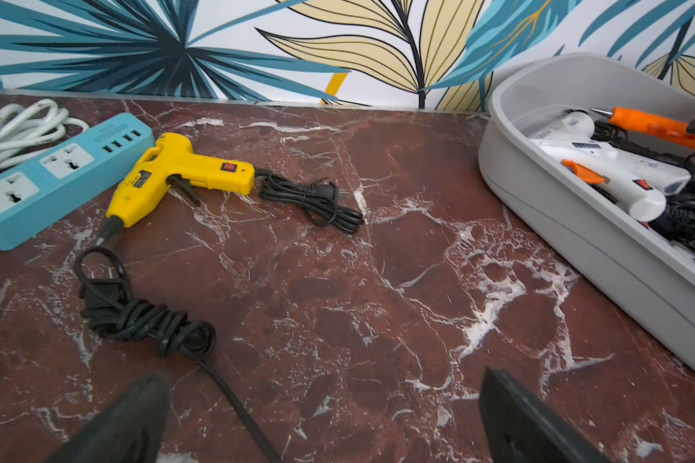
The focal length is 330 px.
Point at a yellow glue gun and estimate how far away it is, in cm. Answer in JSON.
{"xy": [168, 165], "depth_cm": 33.3}
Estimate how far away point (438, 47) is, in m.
0.468
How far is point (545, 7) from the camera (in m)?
0.449
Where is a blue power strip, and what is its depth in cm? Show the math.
Pixel: (30, 196)
Edges: (45, 151), (77, 208)
Apparent size = √((77 − 45)² + (208 − 151)²) = 65 px
Actual size ≈ 5.9 cm
Distance = focal length × actual size ÷ apparent size = 330 × 5.9 ÷ 65 = 30.0 cm
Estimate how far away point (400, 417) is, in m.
0.250
